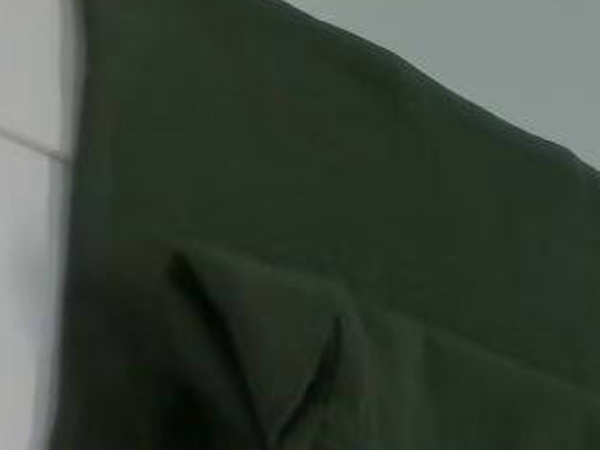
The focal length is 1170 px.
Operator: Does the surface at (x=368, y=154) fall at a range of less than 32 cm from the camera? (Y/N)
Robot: N
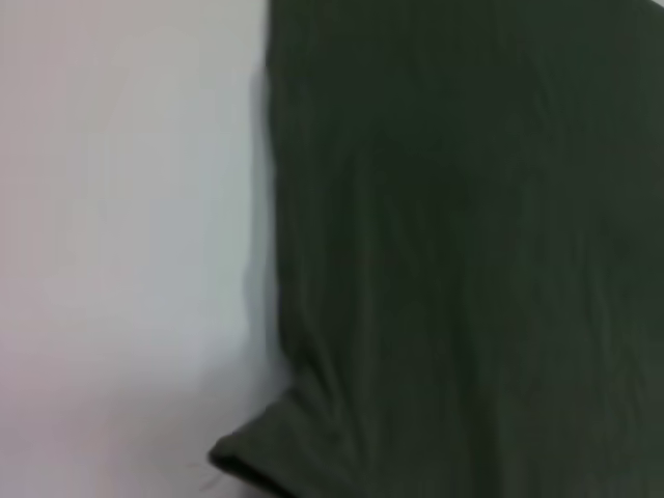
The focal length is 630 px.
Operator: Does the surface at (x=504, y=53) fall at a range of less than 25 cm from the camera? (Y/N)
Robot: N
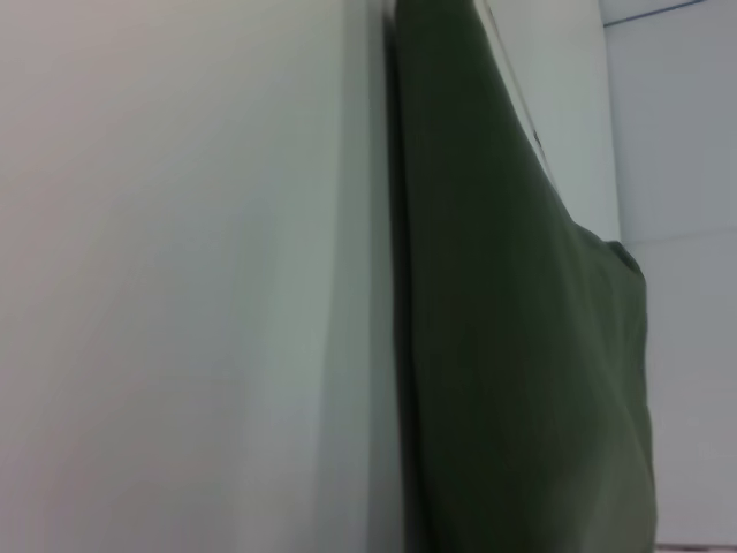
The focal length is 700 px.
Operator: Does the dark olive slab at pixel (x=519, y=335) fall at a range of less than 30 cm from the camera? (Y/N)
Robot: Y
